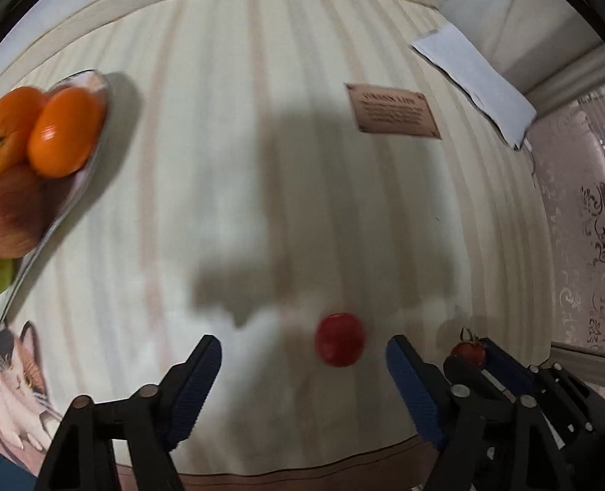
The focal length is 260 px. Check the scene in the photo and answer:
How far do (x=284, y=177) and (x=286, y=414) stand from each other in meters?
0.162

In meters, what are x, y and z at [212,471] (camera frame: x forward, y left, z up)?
(0.134, 0.071, -0.173)

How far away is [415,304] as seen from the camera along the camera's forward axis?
0.563ft

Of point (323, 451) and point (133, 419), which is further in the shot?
point (323, 451)

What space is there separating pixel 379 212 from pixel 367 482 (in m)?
0.226

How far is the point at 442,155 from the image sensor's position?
191mm

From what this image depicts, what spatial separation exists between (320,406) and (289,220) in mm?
129

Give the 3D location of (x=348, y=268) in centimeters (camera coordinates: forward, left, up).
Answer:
(16.8, -3.0, -1.5)

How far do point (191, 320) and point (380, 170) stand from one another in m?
0.167

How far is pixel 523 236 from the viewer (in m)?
0.197

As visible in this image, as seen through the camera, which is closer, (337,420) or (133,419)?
(133,419)

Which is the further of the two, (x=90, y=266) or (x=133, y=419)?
(x=90, y=266)

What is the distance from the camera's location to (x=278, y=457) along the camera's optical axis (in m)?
0.144

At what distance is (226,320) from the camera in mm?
154

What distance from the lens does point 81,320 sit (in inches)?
5.44

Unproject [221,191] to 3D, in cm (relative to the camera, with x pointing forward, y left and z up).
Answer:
(16.4, 5.3, 3.6)

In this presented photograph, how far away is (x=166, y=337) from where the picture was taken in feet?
0.483

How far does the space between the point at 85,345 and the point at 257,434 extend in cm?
14.8

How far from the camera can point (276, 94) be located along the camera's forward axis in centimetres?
17.9

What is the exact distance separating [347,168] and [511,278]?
0.188m

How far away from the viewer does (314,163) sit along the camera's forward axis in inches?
6.88
